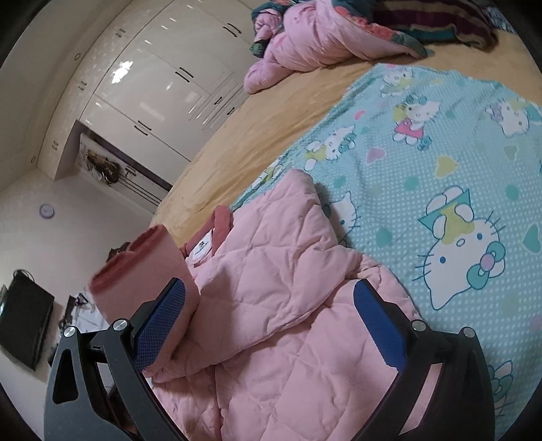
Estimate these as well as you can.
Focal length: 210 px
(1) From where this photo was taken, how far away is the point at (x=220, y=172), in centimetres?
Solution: 76.9 cm
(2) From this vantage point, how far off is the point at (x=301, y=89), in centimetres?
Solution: 67.0 cm
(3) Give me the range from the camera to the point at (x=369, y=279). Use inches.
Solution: 6.8 in
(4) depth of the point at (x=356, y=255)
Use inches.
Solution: 7.8 in
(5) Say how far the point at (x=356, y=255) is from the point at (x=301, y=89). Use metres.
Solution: 0.710 m
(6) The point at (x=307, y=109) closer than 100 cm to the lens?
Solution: yes
